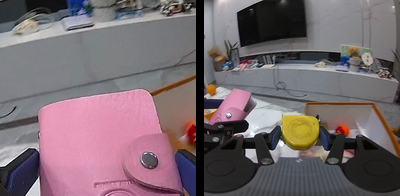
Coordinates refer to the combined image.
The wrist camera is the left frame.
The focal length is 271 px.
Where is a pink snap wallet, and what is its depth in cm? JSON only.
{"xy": [104, 154], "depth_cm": 13.4}
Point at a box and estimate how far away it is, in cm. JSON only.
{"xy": [187, 87], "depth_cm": 39.8}
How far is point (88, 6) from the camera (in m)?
1.499
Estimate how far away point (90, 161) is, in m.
0.132
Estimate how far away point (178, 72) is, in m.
1.519
